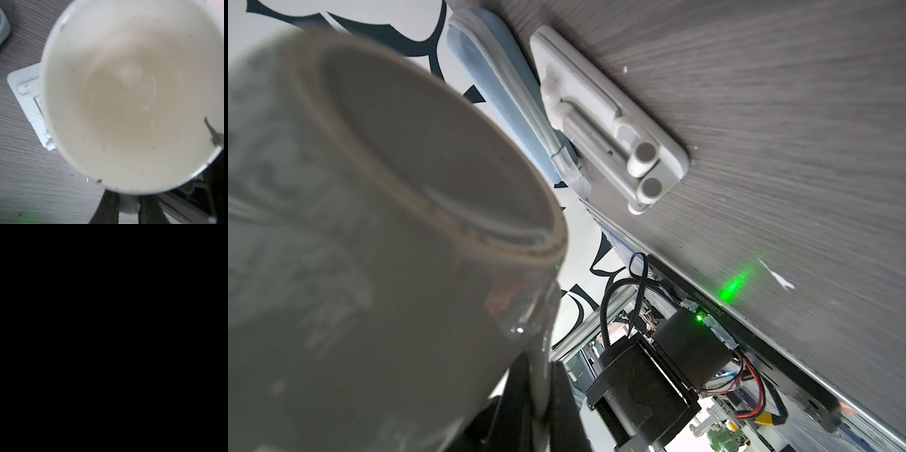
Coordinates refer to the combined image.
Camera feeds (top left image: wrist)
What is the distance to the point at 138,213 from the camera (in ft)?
0.20

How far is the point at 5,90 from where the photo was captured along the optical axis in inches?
7.58

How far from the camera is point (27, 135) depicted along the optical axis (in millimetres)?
203

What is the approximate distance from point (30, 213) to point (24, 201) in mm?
23

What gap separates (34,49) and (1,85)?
2.48 inches

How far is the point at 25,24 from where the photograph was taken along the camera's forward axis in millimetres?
187

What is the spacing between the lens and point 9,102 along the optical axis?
0.639ft

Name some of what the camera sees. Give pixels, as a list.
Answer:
- white ceramic mug (137, 97)

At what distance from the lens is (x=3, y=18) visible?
159mm

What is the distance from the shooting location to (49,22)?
0.624ft

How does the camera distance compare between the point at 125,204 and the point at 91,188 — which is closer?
the point at 125,204

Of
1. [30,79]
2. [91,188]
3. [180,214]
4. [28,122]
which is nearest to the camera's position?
[180,214]

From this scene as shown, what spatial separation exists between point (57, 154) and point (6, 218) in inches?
4.26

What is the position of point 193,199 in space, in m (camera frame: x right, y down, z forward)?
(0.057, 0.057, 0.083)

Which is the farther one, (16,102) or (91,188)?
(91,188)

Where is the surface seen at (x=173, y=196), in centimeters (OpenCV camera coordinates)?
(4.4, 5.6, 8.6)

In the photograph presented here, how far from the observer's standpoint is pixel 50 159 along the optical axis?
212 millimetres

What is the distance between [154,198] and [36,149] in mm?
196
